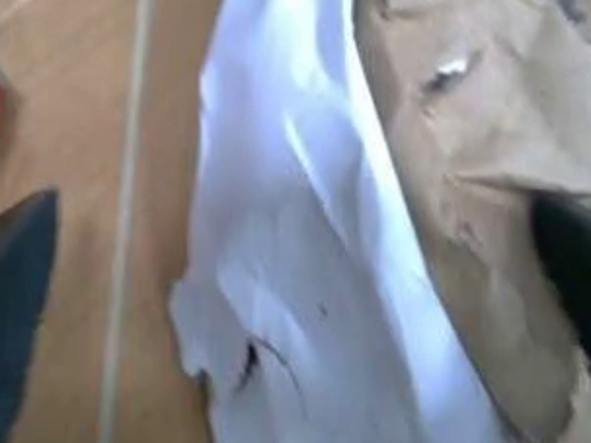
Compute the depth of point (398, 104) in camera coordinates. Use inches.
Depth: 4.7 inches.
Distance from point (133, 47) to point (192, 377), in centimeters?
That's roughly 8.3 centimeters.
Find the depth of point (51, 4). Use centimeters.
Maybe 19.8 centimeters.
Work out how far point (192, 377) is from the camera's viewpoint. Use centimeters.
Point (192, 377) sits about 16.2 centimeters away.
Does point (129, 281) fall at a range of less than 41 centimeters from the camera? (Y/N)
Y
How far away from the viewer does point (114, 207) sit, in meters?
0.176 meters or so.
